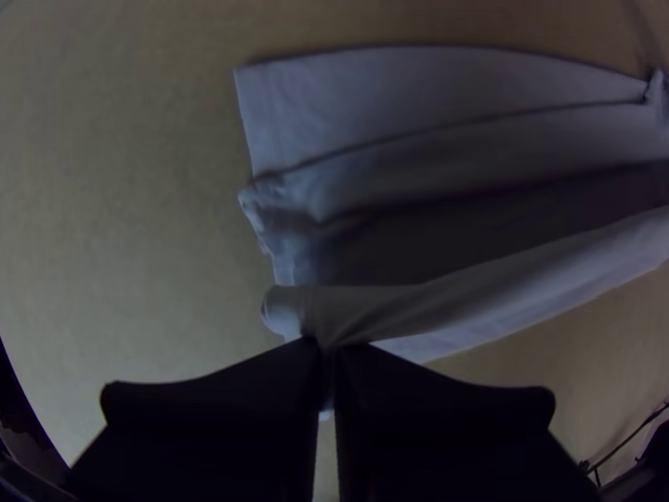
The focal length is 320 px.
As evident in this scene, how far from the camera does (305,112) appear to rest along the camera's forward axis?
179 mm

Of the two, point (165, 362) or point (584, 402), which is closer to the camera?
point (165, 362)

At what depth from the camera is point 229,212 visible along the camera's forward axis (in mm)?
187

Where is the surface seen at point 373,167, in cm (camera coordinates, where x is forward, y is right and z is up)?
(18.2, 2.3, 4.8)

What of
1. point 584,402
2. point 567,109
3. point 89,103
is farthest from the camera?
point 584,402

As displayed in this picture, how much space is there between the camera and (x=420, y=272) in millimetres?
190

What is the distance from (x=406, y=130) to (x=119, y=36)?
22.2 cm

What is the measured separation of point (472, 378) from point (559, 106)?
0.230m

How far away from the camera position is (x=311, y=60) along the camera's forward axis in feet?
0.572

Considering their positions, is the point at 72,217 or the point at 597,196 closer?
the point at 72,217

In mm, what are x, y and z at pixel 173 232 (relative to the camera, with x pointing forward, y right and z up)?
(186, -102, 12)

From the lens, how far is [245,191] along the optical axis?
183 millimetres

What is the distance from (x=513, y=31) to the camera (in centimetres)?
18.7

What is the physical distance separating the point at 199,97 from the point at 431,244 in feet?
0.568

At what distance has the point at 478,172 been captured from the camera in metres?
0.190

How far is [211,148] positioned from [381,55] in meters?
0.123

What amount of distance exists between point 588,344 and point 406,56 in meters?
0.299

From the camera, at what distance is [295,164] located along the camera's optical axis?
18.2cm

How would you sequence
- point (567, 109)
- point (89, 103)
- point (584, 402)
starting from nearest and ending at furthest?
point (89, 103)
point (567, 109)
point (584, 402)

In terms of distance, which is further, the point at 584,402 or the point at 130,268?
the point at 584,402

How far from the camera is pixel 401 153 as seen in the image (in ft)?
0.599

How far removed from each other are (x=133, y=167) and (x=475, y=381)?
11.47 inches

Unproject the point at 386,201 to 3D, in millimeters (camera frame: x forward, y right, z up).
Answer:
(187, 30, 29)
